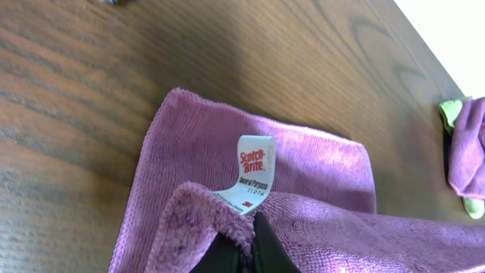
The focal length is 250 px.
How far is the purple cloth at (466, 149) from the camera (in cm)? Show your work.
True span ≈ 16.0 cm
Opposite edges: (466, 101), (466, 196)
Span in the image = 196 - 101 = 95 px
Depth = focal length · true span / span in the image = 250 · 16.0 / 95 = 42.1 cm
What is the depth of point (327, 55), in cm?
24.9
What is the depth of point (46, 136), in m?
0.12
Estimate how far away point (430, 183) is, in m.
0.37
